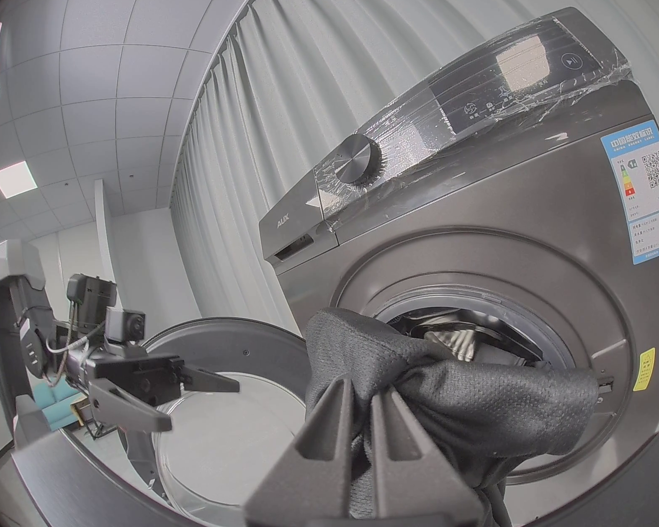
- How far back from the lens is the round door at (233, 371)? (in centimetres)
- 31.7 cm
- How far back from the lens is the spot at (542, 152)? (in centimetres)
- 11.3 cm
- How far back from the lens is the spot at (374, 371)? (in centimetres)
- 7.4 cm
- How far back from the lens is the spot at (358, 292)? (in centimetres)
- 32.0 cm
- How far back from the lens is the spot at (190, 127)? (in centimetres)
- 226.7 cm
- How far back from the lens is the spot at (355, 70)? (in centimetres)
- 69.6 cm
